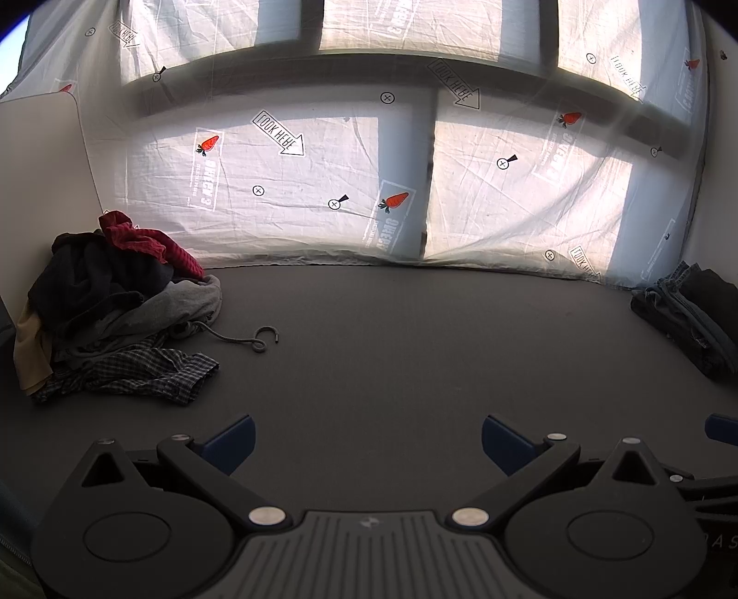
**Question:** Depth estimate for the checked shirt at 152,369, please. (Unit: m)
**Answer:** Somewhere near 0.492 m.

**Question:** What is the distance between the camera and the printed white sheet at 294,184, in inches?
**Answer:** Approximately 29.8 in.

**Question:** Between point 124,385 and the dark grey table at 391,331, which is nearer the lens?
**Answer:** That would be point 124,385.

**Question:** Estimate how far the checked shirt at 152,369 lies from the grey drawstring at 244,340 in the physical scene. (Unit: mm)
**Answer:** Roughly 174 mm.

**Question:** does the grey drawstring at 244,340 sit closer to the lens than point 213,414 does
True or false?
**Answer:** False.

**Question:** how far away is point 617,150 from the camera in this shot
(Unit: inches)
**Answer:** It's roughly 24.4 in from the lens.

